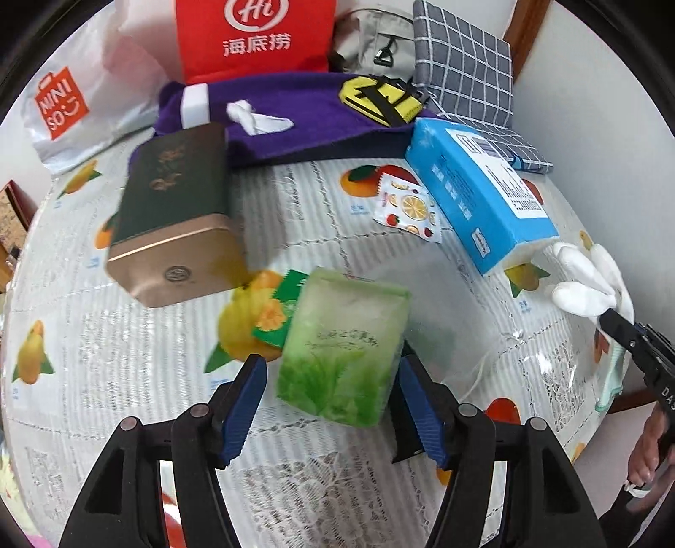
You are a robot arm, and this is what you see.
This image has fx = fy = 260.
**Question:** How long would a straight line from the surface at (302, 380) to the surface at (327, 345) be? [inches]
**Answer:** roughly 0.8 inches

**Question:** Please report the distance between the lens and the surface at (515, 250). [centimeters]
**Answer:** It's roughly 15.8 centimeters from the lens.

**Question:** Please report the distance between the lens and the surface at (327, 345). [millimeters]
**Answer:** Roughly 122 millimeters.

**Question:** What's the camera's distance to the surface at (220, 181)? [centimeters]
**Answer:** Its depth is about 12.9 centimeters.

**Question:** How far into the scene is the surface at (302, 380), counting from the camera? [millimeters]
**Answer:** 121 millimeters, roughly.

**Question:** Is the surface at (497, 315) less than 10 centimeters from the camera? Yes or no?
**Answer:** no

